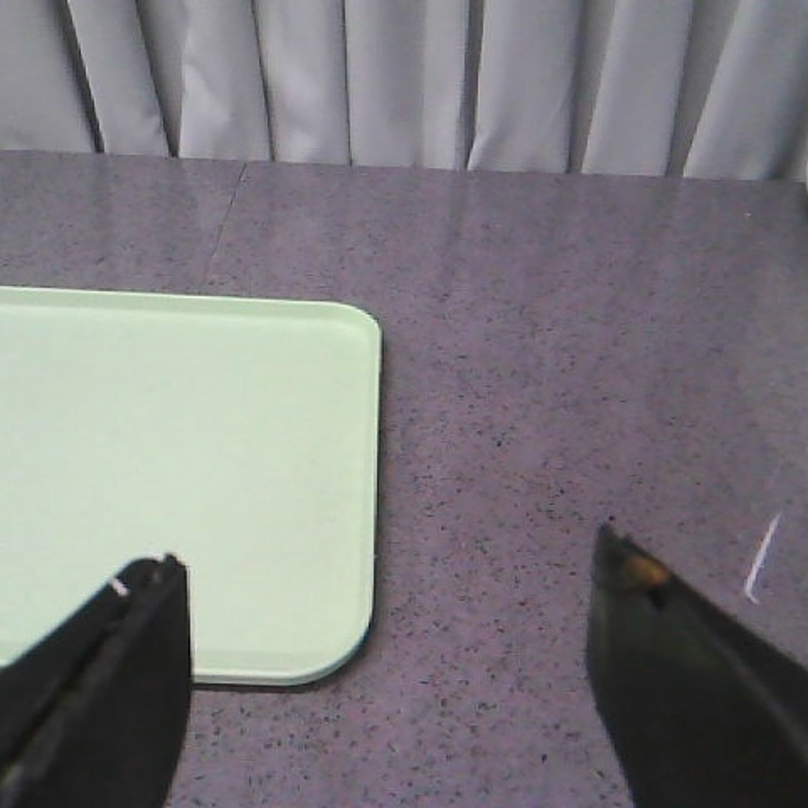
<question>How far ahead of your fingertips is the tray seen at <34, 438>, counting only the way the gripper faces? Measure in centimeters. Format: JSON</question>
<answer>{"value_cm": 28.8}</answer>
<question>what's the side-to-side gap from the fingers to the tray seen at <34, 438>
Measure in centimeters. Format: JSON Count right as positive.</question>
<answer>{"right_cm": -17.5}</answer>
